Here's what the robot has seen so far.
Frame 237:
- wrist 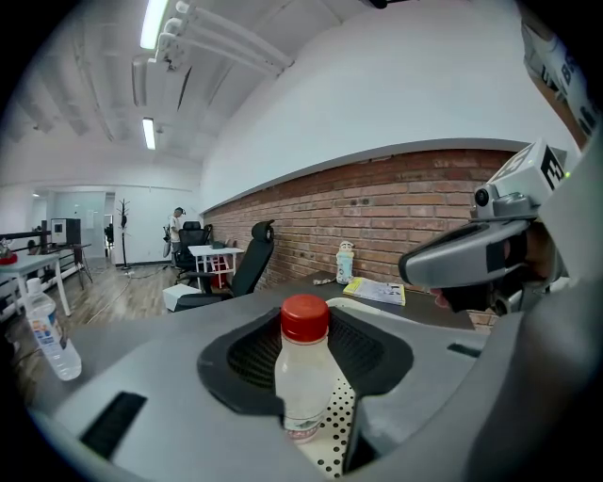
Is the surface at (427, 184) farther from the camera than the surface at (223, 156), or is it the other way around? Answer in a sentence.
Ranking the surface at (427, 184) and the surface at (223, 156) by depth, the farther comes out as the surface at (223, 156).

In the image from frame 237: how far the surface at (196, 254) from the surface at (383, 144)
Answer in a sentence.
The vector from the surface at (196, 254) to the surface at (383, 144) has a length of 1.84 m.

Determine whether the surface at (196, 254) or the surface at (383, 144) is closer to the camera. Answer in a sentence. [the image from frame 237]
In the depth comparison of the surface at (196, 254) and the surface at (383, 144), the closer one is the surface at (383, 144).

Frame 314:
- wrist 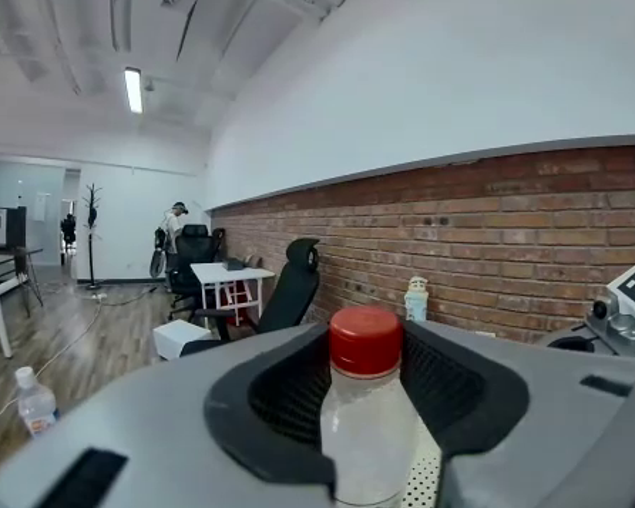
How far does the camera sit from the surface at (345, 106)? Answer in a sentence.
The range from the camera to the surface at (345, 106) is 0.97 m.

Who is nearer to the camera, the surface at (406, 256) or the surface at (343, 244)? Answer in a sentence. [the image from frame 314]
Checking the surface at (406, 256) against the surface at (343, 244), the one with less depth is the surface at (406, 256).

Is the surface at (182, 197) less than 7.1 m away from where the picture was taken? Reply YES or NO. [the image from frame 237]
YES

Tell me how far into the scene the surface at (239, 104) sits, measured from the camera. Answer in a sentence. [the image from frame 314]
The photo places the surface at (239, 104) at a depth of 2.53 m.

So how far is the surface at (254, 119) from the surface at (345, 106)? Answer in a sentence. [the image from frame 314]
distance from the surface at (254, 119) to the surface at (345, 106) is roughly 1.49 m

